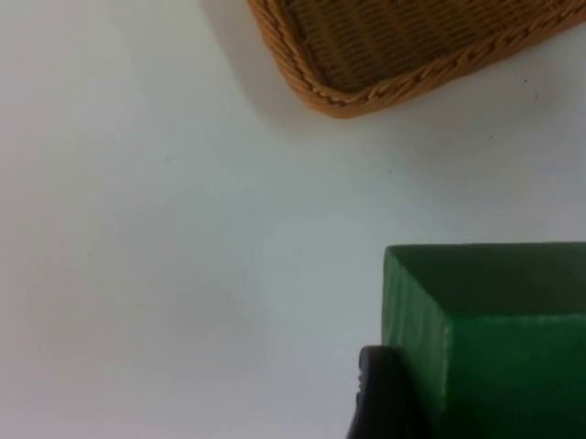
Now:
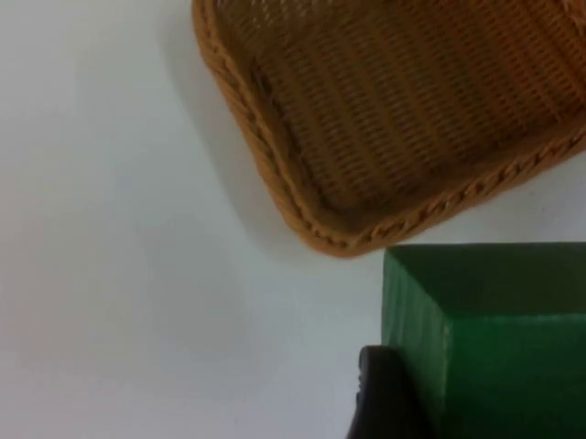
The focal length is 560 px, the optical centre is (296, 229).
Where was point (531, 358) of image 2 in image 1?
on the gripper
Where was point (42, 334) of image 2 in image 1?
[69, 196]
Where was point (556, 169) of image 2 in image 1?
[550, 59]
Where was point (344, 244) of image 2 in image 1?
[343, 104]
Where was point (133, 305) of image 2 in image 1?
[150, 173]
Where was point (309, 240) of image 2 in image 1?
[310, 102]
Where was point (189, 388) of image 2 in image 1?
[201, 246]
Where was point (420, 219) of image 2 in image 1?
[414, 84]
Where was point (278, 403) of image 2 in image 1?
[282, 262]
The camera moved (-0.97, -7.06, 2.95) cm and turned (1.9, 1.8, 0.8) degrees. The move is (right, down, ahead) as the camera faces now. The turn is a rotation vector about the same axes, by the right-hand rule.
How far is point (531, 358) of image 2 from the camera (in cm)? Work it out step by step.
Match in image 1: it moves with the camera, so can't triangulate
Depth by eye ≈ 8.3 cm
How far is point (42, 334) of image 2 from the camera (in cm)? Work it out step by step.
Match in image 1: (69, 196)
Lens distortion: small
Corrected for the turn = (69, 196) rotated by (-1.9, -1.8, -0.8) degrees = (48, 218)
Disparity in y = 218 - 334 = -116 px
Pixels from centre = 218 - 229 = -11 px
Depth = (focal length × move down - pixels from centre × move ahead) / disparity = (560 × (-7.06) - (-11) × 2.95) / (-116) = (-3953.6 - (-32.45)) / (-116) = -3921.15 / (-116) = 33.8 cm
